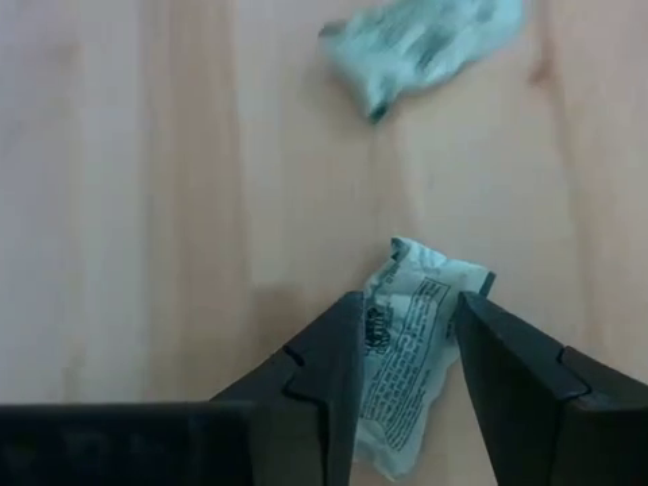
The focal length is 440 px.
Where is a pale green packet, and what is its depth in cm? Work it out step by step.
Position in the image: (413, 289)
Opposite edges: (355, 457), (442, 253)
Size in the image = √((442 - 355)² + (457 - 253)²) = 222 px
Real size ≈ 5.0 cm
Depth = focal length × real size / size in the image = 440 × 5.0 / 222 = 9.9 cm
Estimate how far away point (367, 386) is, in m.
0.097
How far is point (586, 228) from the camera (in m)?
0.109
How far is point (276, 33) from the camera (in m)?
0.118
